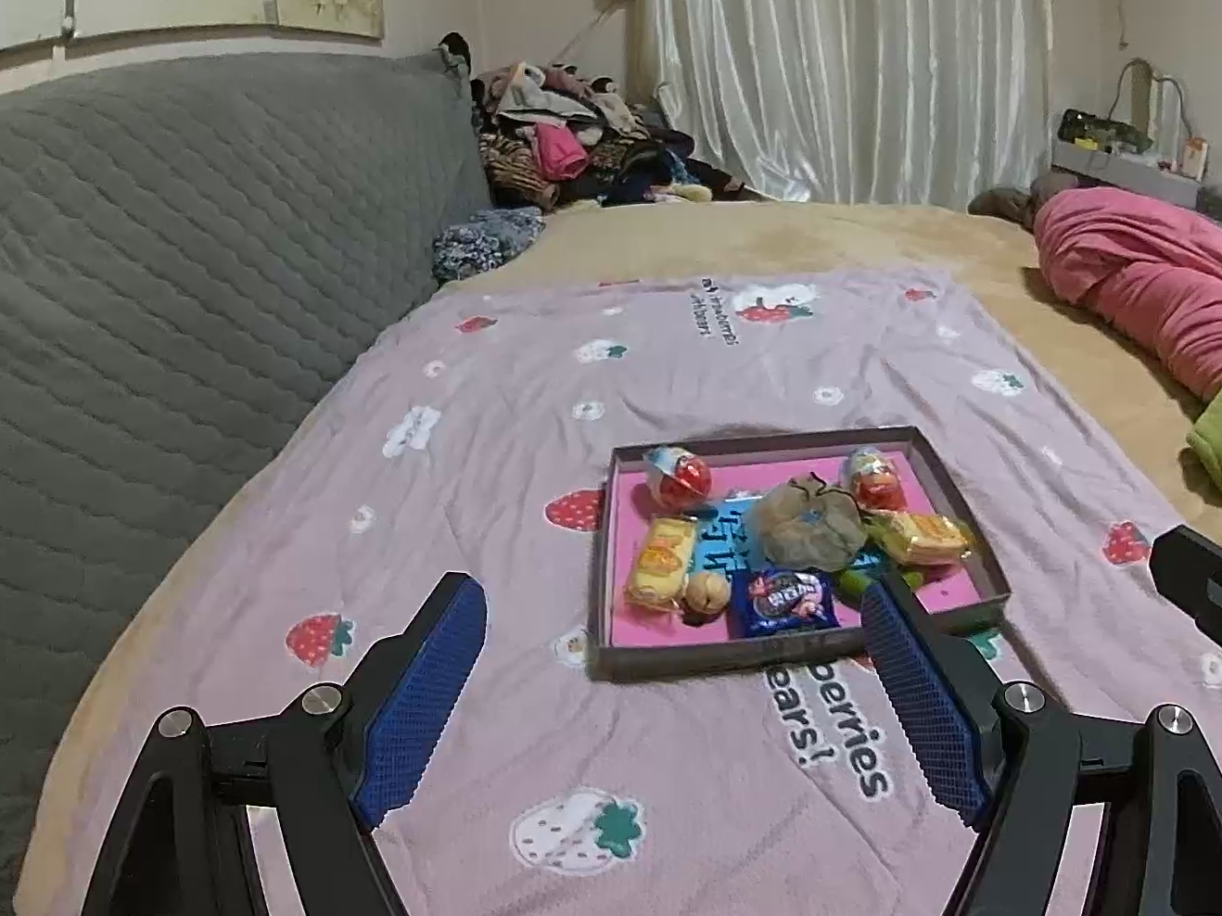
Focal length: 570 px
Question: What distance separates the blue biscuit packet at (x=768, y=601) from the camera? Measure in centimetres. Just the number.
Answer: 39.0

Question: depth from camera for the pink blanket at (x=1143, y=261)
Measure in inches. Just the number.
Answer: 27.4

